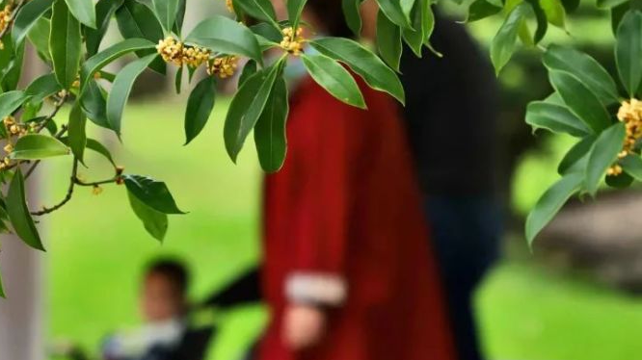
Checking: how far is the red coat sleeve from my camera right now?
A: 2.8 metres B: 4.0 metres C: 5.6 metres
B
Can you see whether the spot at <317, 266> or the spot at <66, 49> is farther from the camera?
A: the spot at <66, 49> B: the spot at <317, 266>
B
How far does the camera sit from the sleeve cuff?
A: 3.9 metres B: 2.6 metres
A
